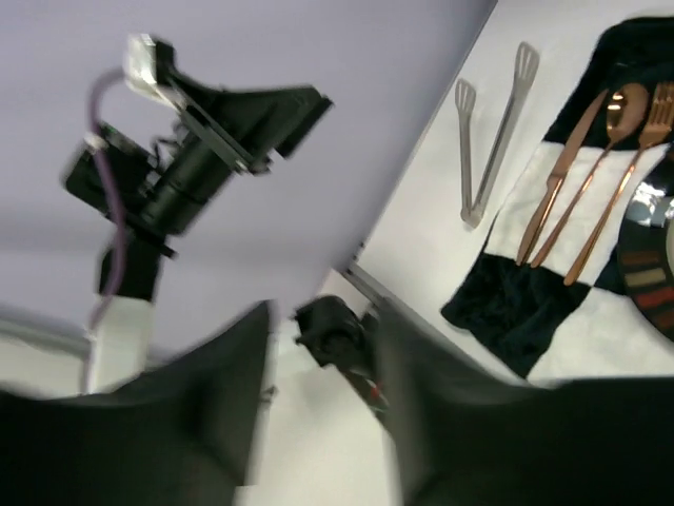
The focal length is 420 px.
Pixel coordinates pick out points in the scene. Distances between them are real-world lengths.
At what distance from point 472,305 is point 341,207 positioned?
40.3 centimetres

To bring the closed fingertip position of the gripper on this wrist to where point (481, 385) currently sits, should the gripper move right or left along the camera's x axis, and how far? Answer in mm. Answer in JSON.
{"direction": "right", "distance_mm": 30}

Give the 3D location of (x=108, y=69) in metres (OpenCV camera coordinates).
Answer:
(-0.348, -0.282, 0.622)

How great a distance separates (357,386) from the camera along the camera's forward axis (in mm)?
650

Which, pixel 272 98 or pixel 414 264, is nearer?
pixel 272 98

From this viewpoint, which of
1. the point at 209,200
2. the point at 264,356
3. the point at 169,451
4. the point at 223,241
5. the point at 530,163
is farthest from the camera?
the point at 223,241

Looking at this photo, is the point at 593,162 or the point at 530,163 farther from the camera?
the point at 530,163

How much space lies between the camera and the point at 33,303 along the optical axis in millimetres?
675

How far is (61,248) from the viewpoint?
2.188 feet

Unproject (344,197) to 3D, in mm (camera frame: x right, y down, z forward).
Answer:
(11, -115, 827)

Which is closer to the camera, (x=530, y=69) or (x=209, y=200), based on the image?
(x=209, y=200)

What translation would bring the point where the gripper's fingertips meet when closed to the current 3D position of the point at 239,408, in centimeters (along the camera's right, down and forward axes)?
(-2.0, 2.0, -4.2)

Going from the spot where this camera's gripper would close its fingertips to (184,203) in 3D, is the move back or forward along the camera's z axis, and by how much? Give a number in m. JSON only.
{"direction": "forward", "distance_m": 0.253}

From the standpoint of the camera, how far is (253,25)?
0.681 m

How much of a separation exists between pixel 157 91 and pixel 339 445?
20.94 inches

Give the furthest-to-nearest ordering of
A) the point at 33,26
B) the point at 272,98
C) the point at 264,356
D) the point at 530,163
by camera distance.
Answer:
the point at 33,26
the point at 530,163
the point at 272,98
the point at 264,356

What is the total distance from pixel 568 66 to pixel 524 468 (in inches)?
24.64

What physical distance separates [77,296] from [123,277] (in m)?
0.361

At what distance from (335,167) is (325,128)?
0.074 meters

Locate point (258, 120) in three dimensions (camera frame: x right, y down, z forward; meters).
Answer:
(-0.069, -0.115, 0.354)

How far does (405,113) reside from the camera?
0.817m

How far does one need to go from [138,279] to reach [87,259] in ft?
1.102

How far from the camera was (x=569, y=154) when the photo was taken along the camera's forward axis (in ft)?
1.527

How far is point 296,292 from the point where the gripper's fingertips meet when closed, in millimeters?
712

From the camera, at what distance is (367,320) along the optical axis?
0.695m

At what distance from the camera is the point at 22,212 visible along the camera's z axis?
63.4 centimetres

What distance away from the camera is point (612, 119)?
0.430 meters
